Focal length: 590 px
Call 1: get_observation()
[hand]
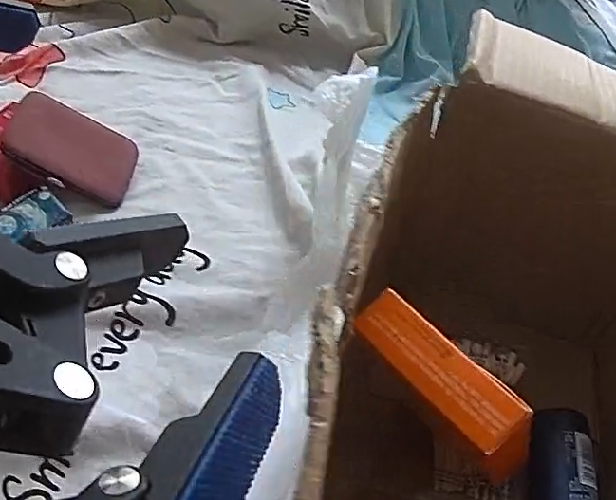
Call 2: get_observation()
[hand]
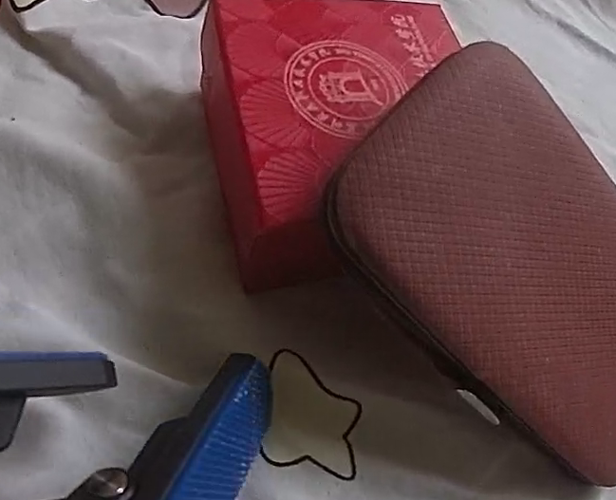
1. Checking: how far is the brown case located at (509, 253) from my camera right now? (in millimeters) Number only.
108
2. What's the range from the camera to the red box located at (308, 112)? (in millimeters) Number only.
126
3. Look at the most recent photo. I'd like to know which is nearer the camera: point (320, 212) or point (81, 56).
point (320, 212)
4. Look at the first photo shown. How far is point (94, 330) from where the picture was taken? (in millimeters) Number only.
338
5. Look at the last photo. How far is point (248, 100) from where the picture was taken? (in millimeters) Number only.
124
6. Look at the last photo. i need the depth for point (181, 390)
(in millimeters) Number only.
121
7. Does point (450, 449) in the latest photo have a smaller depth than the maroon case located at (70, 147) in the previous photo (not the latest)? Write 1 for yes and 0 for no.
1
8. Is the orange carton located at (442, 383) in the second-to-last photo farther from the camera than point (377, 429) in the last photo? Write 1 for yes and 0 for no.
1
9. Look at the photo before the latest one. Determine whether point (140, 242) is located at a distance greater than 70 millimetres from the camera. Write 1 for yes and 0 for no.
1
